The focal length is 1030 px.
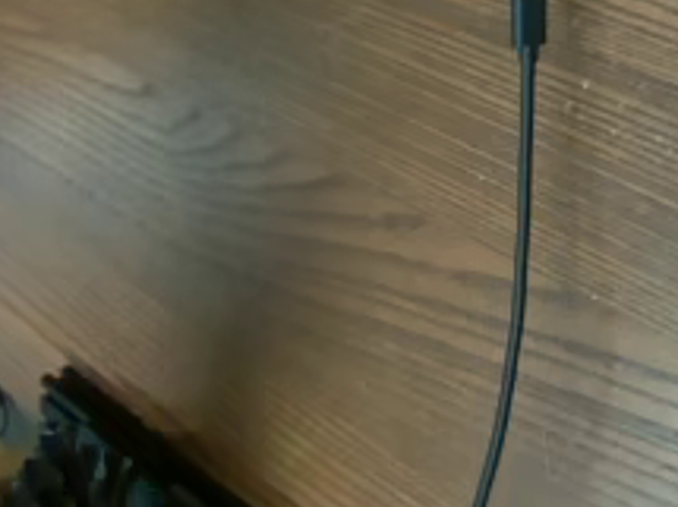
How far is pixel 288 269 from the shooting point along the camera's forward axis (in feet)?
1.616

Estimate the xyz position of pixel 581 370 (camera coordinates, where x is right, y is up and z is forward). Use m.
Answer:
(0.094, -0.044, 0.391)

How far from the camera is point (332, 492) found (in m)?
0.514

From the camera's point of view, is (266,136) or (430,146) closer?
(430,146)

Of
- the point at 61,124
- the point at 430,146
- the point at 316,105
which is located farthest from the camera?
the point at 61,124

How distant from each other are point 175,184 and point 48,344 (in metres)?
0.186

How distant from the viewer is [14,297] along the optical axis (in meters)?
0.684

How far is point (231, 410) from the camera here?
0.554m

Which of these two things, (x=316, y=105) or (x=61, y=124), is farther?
(x=61, y=124)

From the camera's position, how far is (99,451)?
59.7 cm

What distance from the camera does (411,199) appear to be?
1.404 ft

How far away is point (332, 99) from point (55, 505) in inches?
14.44

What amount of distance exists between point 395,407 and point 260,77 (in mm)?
162

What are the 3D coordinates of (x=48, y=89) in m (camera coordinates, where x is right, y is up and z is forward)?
(-0.162, 0.094, 0.594)

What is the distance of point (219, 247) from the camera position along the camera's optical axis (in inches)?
20.65

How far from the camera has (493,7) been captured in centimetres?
37.4

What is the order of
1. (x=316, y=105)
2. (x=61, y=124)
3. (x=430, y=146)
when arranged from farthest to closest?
1. (x=61, y=124)
2. (x=316, y=105)
3. (x=430, y=146)

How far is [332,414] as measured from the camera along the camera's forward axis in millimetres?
498

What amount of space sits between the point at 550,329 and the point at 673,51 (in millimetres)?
122

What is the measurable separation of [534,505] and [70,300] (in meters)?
0.326

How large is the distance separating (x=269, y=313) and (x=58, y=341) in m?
0.203

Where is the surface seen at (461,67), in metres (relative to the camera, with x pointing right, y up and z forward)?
(0.048, 0.072, 0.391)
